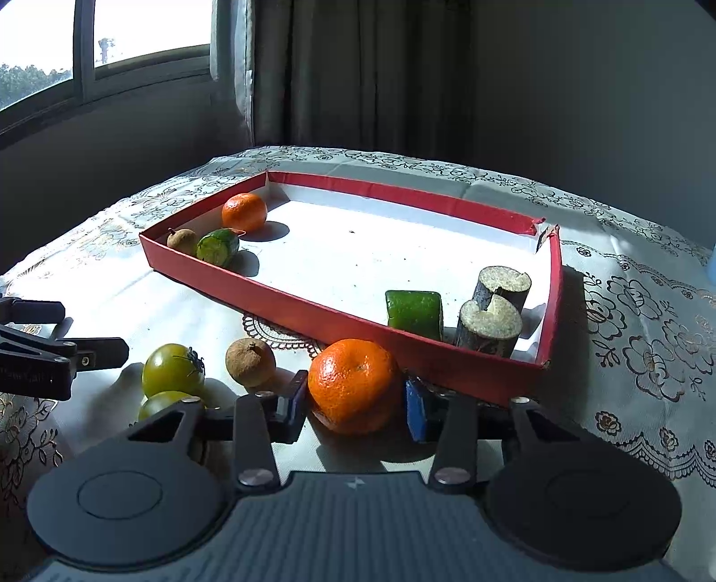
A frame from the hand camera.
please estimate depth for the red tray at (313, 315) around 0.178 m
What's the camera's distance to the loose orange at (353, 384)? around 0.133 m
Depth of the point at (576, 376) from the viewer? around 0.170 m
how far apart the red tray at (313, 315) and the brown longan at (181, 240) around 0.158 m
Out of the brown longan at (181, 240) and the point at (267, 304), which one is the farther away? the brown longan at (181, 240)
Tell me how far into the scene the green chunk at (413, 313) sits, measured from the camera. around 0.174 m
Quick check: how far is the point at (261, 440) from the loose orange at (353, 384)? around 0.066 m
